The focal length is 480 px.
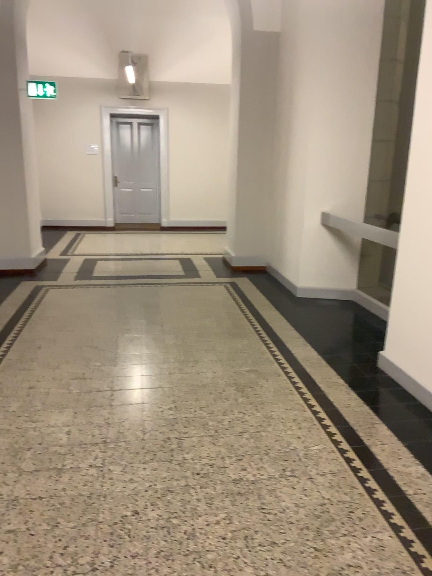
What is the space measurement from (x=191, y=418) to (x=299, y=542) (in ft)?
3.39

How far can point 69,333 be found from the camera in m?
4.10

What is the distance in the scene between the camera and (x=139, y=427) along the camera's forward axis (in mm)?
2707

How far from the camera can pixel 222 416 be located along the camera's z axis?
2.86 metres

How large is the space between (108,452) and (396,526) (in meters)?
1.39

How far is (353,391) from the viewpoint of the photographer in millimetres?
3182

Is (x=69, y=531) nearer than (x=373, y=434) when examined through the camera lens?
Yes

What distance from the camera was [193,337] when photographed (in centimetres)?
410

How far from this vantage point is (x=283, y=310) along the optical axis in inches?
194

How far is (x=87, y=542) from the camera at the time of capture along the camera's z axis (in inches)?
74.6

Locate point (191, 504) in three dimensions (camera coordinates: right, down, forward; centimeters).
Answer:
(-11, 98, 212)

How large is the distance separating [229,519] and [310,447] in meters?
0.70

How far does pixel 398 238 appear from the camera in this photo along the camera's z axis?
3.28 meters

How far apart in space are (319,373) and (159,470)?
4.98ft

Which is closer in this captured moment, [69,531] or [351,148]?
[69,531]

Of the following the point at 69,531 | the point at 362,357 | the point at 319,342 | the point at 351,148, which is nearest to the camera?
the point at 69,531

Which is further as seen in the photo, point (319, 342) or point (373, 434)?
point (319, 342)

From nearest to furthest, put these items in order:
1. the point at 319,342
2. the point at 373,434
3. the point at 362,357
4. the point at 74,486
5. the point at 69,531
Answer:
the point at 69,531 → the point at 74,486 → the point at 373,434 → the point at 362,357 → the point at 319,342

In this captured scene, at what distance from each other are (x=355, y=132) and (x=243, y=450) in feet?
11.9

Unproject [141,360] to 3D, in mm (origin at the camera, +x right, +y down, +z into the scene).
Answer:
(-550, 588, 3607)

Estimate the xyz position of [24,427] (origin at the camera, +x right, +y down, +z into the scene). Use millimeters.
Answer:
(-1055, 808, 2664)

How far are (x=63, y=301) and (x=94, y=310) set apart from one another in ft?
1.52

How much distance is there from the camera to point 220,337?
412 cm
